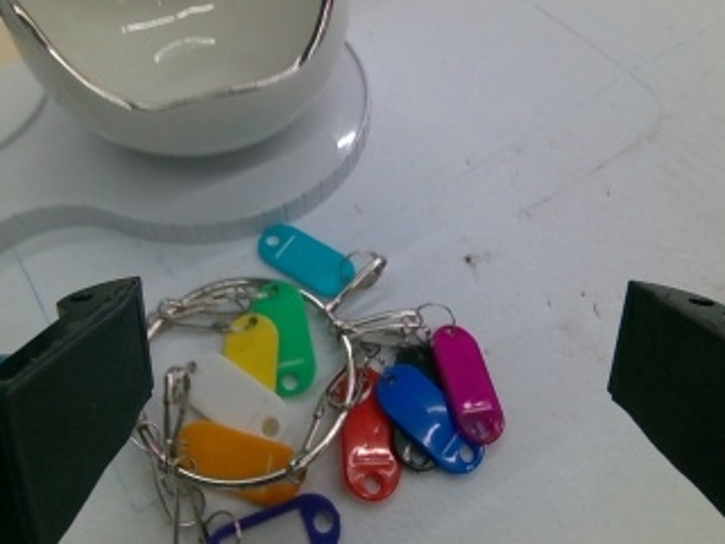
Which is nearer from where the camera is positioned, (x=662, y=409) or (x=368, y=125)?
(x=662, y=409)

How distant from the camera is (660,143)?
274 mm

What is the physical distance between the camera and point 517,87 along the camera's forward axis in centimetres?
28.7

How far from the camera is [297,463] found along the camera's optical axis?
6.51 inches

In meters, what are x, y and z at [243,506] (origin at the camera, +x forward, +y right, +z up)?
(0.169, -0.042, -0.082)

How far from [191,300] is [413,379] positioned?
0.321ft

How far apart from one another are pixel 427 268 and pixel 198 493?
0.131 meters

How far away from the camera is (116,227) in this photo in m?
0.219

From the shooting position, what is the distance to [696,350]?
0.078 metres

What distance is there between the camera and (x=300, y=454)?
16.8 cm

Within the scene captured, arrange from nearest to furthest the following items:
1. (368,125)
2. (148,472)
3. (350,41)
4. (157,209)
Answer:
(148,472) → (157,209) → (368,125) → (350,41)

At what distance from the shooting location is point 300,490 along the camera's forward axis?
17.6 cm

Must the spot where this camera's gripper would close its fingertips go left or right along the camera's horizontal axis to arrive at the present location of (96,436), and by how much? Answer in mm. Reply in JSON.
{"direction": "left", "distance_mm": 41}

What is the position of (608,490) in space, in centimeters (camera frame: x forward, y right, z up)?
(18.7, 9.0, -8.1)

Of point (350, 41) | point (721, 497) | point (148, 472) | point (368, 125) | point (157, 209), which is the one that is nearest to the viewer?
point (721, 497)

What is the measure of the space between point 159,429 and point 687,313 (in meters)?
0.169

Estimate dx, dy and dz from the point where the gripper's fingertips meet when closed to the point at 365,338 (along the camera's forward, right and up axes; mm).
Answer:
(87, -1, -20)

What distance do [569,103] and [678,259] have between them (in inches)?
4.14

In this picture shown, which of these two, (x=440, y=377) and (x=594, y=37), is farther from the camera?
(x=594, y=37)

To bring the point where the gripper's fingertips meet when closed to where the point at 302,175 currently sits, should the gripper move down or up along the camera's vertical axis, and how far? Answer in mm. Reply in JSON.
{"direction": "up", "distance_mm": 53}

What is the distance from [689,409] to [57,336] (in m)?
0.096

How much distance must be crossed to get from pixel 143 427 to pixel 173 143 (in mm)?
107

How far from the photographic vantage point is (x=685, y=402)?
8.0 centimetres

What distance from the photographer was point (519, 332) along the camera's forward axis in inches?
8.44

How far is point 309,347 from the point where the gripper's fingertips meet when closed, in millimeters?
90

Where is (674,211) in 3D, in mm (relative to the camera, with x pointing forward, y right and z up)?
(253, 154, 30)

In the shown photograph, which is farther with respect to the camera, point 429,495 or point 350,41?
point 350,41
